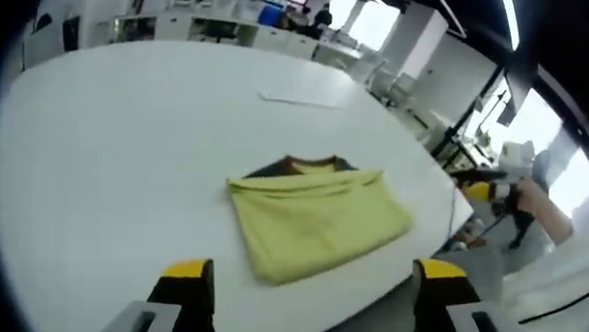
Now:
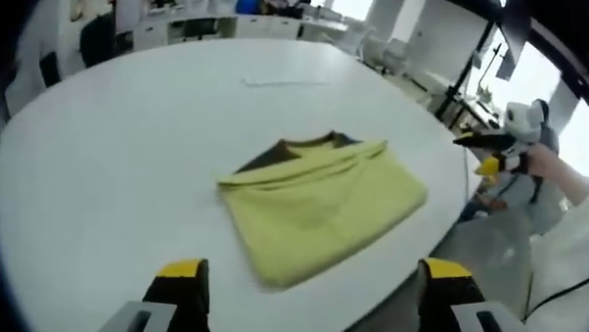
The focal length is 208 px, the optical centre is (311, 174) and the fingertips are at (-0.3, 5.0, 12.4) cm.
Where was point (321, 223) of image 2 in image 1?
[315, 234]
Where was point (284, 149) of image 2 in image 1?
[289, 164]
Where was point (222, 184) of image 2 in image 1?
[232, 185]
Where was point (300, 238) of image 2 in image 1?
[296, 244]
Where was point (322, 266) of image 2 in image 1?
[313, 271]
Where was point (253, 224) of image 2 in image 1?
[255, 226]
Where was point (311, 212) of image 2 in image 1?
[308, 223]
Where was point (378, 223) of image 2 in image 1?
[366, 242]
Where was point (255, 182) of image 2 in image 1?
[261, 189]
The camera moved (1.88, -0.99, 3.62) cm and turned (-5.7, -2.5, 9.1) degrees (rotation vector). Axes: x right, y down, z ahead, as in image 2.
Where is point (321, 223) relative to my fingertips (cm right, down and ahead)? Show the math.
Same point in image 1: (315, 234)
Lens distortion: too large to triangulate
Depth by eye ≈ 28.2 cm
Right of the camera ≈ 1.4 cm
Down from the camera ≈ 6.8 cm
Offset = (right, down, depth) − fingertips = (1.4, 6.8, 28.2) − (-0.3, 5.0, 12.4) = (1.7, 1.8, 15.8) cm
If I closed now, would that point be between the fingertips? no
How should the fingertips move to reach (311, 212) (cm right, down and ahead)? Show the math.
Same point in image 1: (308, 223)
Lens distortion: small
Corrected for the turn = (308, 223) rotated by (5.7, 2.5, -9.1) degrees = (323, 201)
Shift in x = 323 − 311 = 12 px
Pixels from centre = 323 − 311 = 12 px
Depth = (focal length × move right − pixels from centre × move ahead) / shift = (208 × 1.88 − 12 × 3.62) / 12 = (391.04 − 43.44) / 12 = 347.6 / 12 = 29.0 cm
Right of the camera = (x − centre x) × depth / focal length = (311 − 311) × 29.0 / 208 = 0.0 cm
Down from the camera = (y − centre y) × depth / focal length = (212 − 174) × 29.0 / 208 = 5.3 cm
Offset = (right, down, depth) − fingertips = (0.0, 5.3, 29.0) − (-0.3, 5.0, 12.4) = (0.3, 0.3, 16.6) cm
If I closed now, would that point be between the fingertips? no
